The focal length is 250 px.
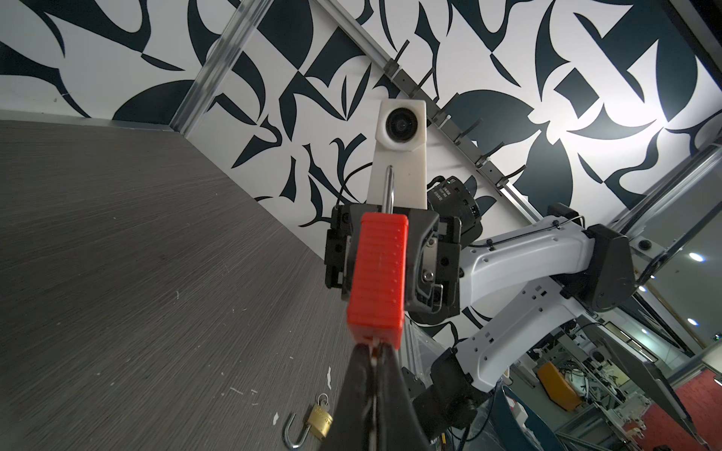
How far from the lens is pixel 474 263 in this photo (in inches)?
11.75

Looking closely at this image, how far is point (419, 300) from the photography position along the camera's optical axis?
14.6 cm

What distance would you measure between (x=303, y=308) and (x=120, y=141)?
0.431 meters

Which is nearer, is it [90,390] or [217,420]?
[90,390]

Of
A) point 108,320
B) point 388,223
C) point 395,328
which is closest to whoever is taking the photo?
point 395,328

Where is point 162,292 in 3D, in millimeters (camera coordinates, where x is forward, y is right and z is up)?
(315, -260, -90)

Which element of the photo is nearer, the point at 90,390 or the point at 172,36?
the point at 90,390

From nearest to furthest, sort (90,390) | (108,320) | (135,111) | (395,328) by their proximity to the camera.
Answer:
1. (395,328)
2. (90,390)
3. (108,320)
4. (135,111)

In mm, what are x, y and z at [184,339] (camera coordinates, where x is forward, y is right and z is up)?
(294, -217, -135)

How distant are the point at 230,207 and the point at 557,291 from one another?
1.988 feet

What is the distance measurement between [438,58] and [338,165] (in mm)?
339

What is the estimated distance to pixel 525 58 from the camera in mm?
584

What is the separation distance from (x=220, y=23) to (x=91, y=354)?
0.623 metres

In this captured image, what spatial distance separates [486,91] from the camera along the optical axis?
0.606 meters

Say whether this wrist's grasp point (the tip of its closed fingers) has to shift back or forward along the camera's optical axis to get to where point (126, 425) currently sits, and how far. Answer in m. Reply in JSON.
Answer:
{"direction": "forward", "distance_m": 0.122}

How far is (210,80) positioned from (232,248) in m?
0.425

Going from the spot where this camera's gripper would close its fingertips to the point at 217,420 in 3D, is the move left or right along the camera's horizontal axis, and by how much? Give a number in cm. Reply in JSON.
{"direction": "left", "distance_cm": 15.8}

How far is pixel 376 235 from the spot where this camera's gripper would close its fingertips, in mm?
45

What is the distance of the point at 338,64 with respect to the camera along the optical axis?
2.010ft

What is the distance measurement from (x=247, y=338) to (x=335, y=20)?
639 mm

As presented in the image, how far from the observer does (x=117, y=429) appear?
8.33 inches

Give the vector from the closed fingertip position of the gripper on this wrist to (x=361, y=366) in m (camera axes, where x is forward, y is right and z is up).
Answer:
(-0.016, -0.002, 0.007)

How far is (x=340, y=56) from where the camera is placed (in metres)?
0.609

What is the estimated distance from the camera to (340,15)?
566 mm

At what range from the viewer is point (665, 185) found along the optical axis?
24.10 inches

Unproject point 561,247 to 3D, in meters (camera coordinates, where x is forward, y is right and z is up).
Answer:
(0.307, 0.231, -0.037)

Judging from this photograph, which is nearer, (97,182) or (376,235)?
(376,235)
